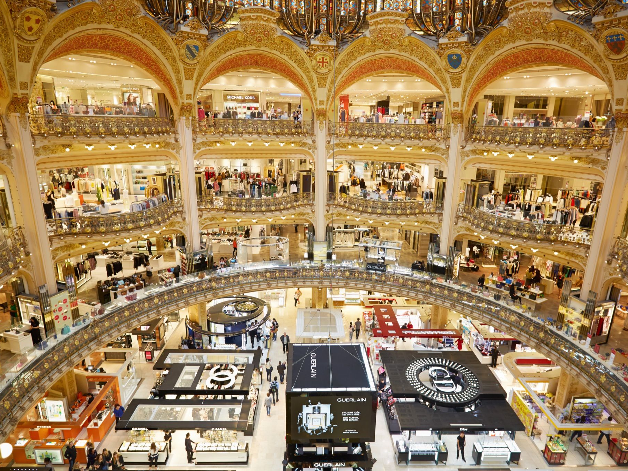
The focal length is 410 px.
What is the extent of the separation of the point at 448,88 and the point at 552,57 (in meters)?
4.83

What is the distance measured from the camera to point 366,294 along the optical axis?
27.4m

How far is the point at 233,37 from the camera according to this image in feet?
68.8

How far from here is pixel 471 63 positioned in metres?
20.3

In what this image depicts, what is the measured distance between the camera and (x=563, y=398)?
17611 millimetres

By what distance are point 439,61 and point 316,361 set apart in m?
17.1

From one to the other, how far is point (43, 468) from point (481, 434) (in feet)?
51.2

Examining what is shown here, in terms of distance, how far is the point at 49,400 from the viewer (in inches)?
646

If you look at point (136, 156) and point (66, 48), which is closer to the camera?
point (66, 48)

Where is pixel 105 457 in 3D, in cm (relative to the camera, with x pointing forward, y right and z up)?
(1517, -772, -823)

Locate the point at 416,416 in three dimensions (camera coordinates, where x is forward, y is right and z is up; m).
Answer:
(15.17, 3.88, -6.80)

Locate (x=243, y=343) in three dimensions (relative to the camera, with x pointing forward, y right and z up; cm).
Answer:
(2225, -383, -589)

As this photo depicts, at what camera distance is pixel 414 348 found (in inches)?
901

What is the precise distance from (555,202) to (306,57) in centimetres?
1686

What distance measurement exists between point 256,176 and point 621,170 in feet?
67.3

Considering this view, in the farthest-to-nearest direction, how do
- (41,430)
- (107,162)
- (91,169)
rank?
(91,169)
(107,162)
(41,430)

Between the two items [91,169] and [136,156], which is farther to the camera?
[91,169]

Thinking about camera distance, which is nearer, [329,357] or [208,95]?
[329,357]

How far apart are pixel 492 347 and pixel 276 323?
12026 millimetres

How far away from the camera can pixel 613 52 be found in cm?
1562

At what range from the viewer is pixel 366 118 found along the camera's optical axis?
913 inches

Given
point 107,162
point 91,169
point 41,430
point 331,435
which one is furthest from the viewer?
point 91,169

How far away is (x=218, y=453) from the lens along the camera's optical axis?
1563 cm
